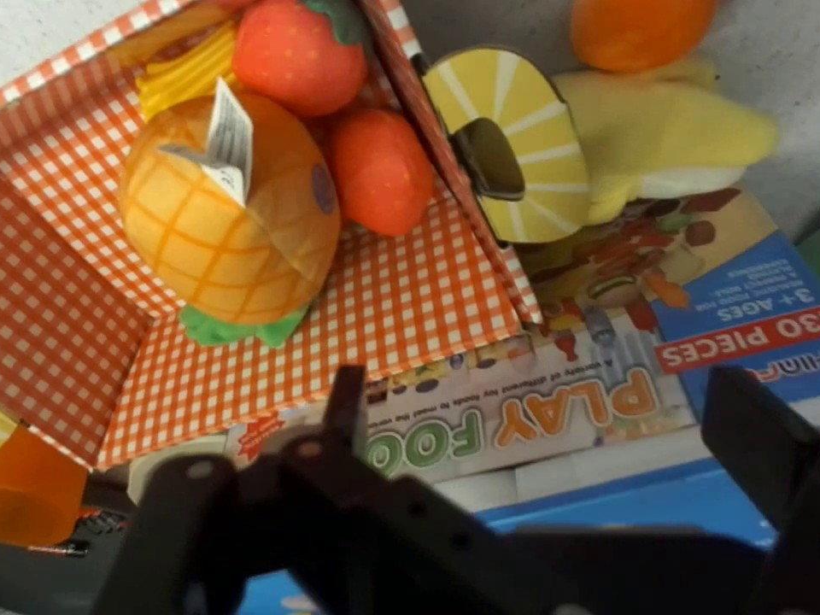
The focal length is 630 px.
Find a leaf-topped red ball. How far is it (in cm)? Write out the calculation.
Position in the image: (298, 61)
Endpoints: (233, 58), (364, 58)
Size in pixels = 364 - 233 = 131 px
Real size: about 5.2 cm
Distance = focal length * real size / size in pixels = 630 * 5.2 / 131 = 25.0 cm
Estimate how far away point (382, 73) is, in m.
0.285
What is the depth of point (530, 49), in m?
0.290
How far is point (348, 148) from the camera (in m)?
0.274
